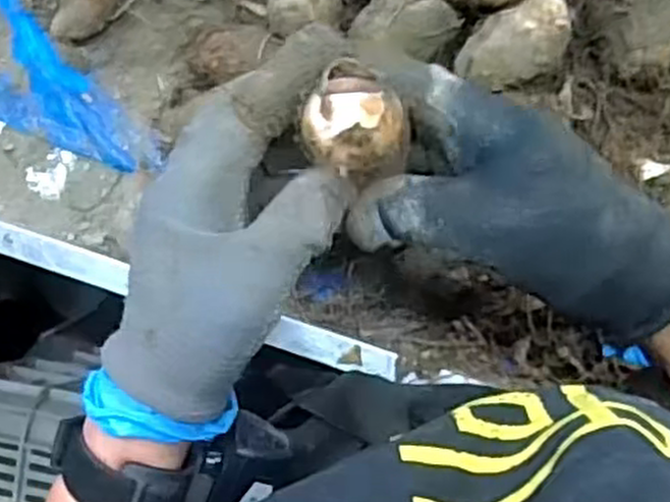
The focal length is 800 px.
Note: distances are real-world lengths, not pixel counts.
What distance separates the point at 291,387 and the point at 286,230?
0.241 meters

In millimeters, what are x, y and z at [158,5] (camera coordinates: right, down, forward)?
(-112, -153, 501)

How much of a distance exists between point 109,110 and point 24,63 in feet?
0.224

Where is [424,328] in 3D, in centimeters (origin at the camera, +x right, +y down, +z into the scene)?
(5.1, 4.7, 48.6)

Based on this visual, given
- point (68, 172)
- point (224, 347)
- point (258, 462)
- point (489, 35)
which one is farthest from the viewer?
point (68, 172)

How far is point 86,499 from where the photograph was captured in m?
0.302

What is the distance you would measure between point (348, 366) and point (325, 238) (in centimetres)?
18.9

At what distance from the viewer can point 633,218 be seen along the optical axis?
0.998ft

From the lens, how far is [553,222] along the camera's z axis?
30.3 centimetres

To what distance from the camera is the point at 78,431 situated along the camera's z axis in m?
0.311

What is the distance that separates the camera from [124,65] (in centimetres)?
50.4

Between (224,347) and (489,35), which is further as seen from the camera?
(489,35)

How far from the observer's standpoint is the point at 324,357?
1.573 ft

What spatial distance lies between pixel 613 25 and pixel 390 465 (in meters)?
0.292

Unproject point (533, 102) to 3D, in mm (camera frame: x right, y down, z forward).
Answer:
(103, -78, 454)

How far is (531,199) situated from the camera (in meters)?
0.305

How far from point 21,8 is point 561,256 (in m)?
0.387

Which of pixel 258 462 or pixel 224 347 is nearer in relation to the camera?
pixel 224 347

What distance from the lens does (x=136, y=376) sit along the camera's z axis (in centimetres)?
29.4

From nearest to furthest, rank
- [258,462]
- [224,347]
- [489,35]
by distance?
[224,347] → [258,462] → [489,35]

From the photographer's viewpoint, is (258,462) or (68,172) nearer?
(258,462)

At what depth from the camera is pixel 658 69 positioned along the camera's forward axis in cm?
45.9

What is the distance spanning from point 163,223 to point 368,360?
0.215 metres
